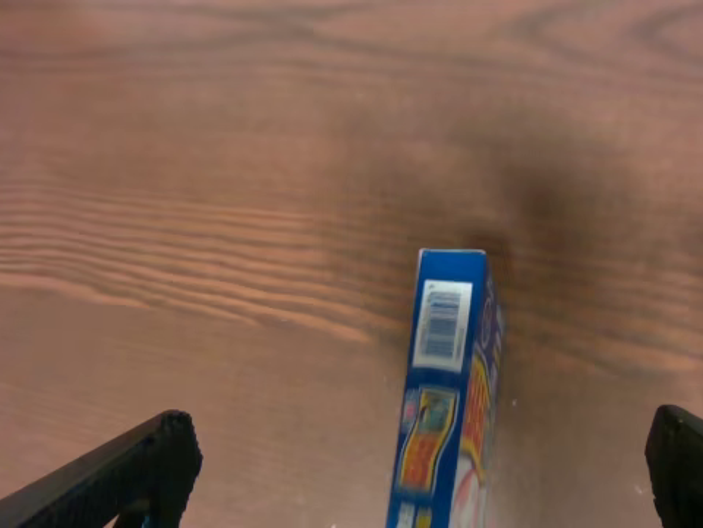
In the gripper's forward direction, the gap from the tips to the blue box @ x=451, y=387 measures 0.06 m.
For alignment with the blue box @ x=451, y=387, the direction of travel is right.
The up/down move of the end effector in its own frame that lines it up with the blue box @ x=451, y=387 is 0.04 m down.
